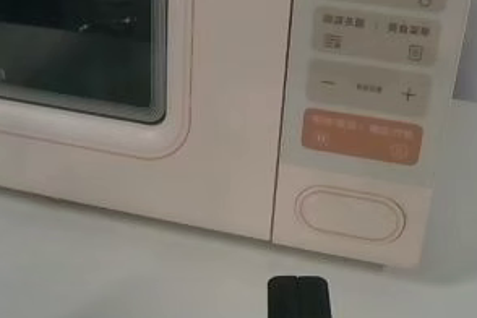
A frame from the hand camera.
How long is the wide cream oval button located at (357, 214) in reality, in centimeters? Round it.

approximately 6 cm

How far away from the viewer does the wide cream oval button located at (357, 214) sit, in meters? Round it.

approximately 0.34 m

